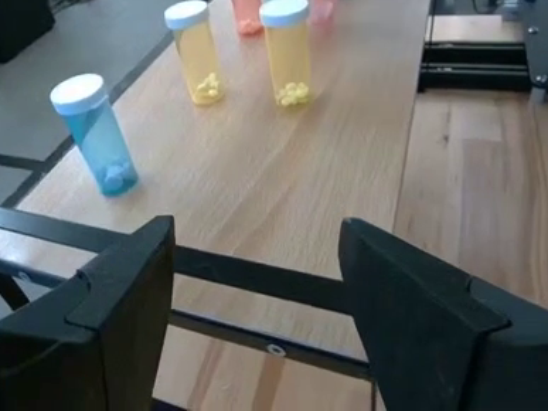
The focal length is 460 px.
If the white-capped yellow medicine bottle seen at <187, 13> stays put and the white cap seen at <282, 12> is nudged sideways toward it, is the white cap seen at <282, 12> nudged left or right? Left
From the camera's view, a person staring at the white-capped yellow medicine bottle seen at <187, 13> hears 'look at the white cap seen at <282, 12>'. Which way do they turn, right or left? Right
